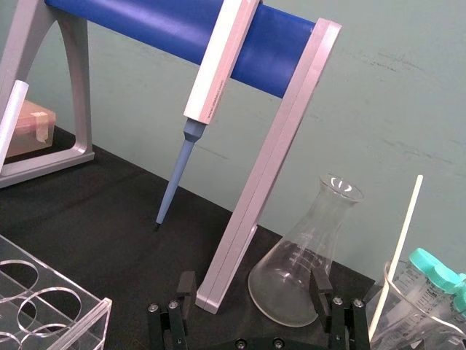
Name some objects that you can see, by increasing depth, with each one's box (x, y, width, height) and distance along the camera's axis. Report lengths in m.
1. glass beaker: [371, 262, 94, 88]; 0.238 m
2. glass beaker: [366, 248, 94, 84]; 0.253 m
3. pipette stand: [196, 19, 145, 295]; 0.259 m
4. glass beaker: [248, 174, 115, 153]; 0.277 m
5. pipette stand: [0, 0, 94, 188]; 0.279 m

